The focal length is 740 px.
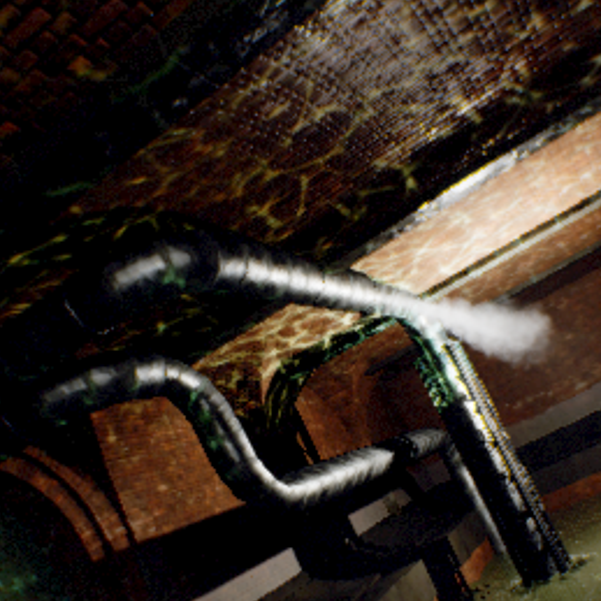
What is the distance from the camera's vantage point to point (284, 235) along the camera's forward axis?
8724mm

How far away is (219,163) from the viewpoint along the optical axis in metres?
6.82

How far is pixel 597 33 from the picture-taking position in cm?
756

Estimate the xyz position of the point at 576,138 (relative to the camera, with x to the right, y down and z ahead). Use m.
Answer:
(3.93, -2.21, 10.83)

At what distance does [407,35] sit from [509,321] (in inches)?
698

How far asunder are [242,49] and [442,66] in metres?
2.96

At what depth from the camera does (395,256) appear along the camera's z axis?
12204mm

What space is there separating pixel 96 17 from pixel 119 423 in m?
7.32

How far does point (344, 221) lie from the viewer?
890 cm

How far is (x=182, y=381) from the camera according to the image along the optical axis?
911cm

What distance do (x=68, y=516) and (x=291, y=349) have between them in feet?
18.4

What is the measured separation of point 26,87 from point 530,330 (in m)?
20.2

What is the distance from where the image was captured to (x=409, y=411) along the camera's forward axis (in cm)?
2400

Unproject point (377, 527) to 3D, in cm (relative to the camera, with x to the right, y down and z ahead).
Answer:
(192, 570, 1771)

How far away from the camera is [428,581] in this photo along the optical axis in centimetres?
1288

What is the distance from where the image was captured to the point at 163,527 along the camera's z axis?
11.3 meters

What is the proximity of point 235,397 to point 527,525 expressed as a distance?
6002 millimetres

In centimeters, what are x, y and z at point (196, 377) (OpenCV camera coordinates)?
(-129, 101, 925)
